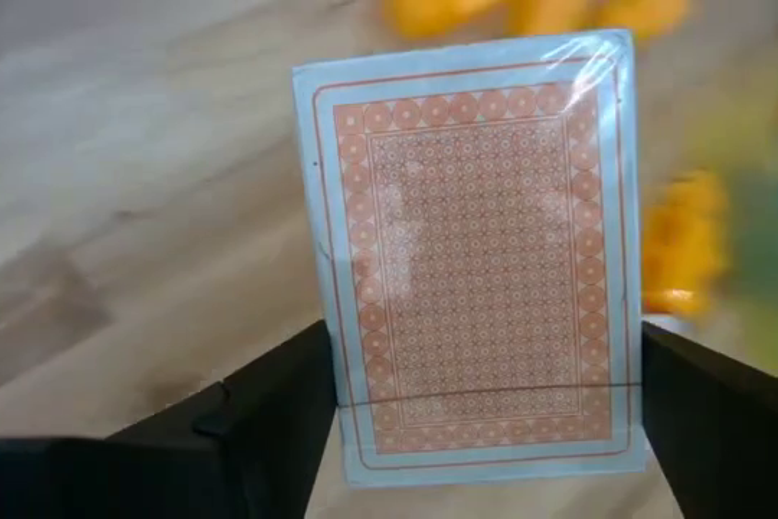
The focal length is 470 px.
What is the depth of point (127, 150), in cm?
17.9
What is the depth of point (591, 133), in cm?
8.4
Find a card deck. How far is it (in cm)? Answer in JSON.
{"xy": [479, 251], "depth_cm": 8.9}
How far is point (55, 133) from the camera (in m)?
0.169
